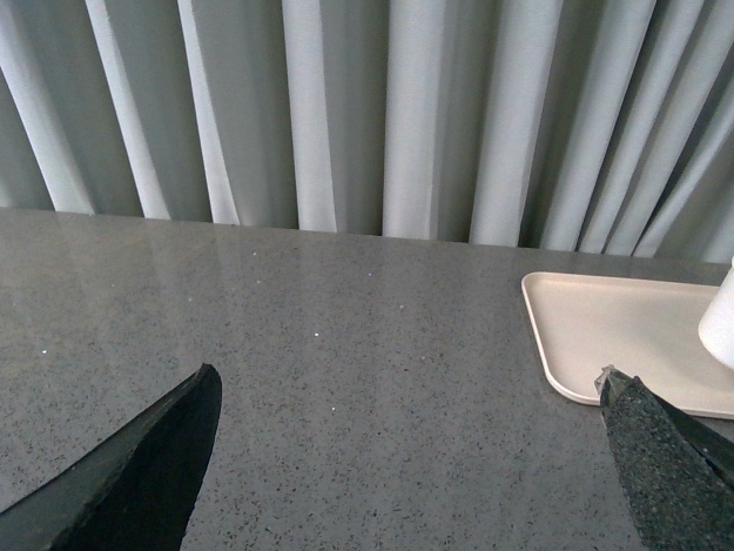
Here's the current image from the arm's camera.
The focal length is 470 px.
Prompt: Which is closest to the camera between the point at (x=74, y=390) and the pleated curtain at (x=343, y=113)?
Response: point at (x=74, y=390)

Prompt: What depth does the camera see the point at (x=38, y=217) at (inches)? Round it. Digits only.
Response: 30

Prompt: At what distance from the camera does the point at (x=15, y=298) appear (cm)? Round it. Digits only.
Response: 55

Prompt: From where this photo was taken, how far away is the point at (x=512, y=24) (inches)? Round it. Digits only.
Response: 21

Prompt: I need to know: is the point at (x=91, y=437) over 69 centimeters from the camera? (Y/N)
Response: N

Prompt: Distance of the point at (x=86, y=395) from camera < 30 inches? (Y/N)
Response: Y

